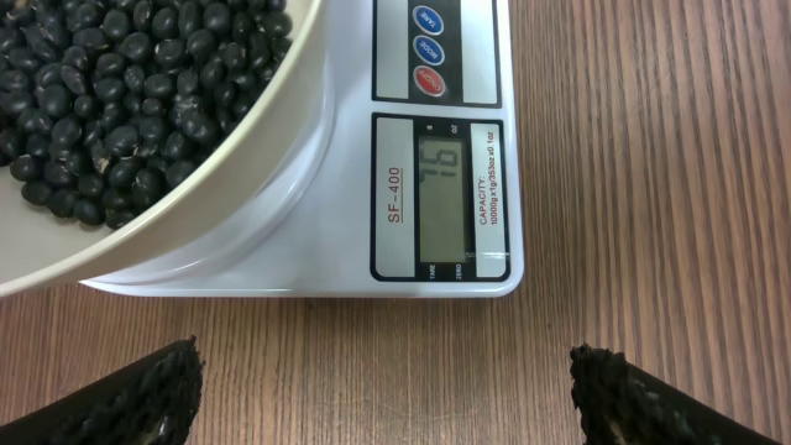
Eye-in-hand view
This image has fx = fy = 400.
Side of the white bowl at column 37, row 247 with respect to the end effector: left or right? Going by the photo, left.
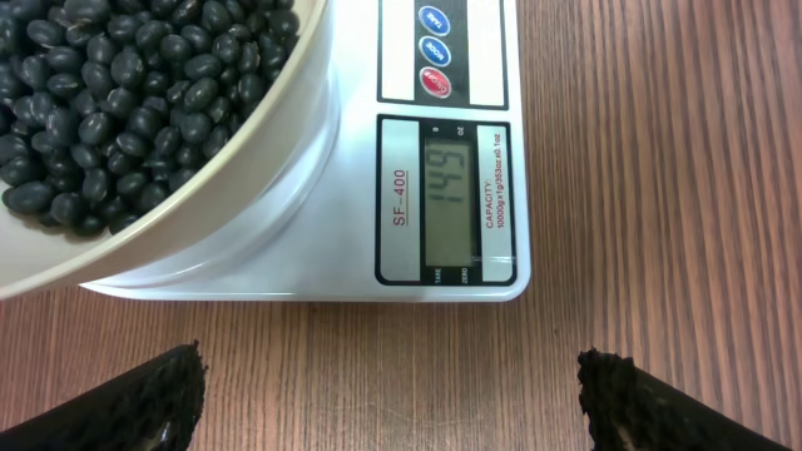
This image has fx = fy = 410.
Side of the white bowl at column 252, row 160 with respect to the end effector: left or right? Going by the photo, left.
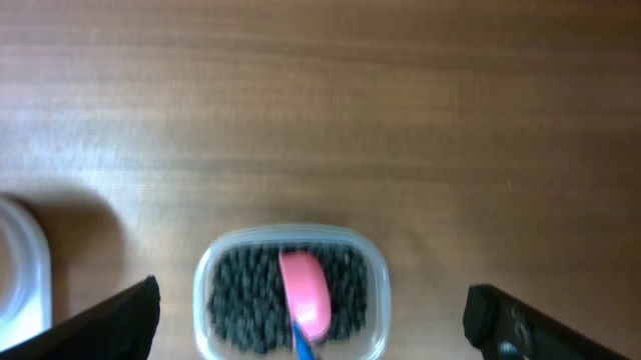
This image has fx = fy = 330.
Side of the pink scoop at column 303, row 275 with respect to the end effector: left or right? Going by the photo, left.
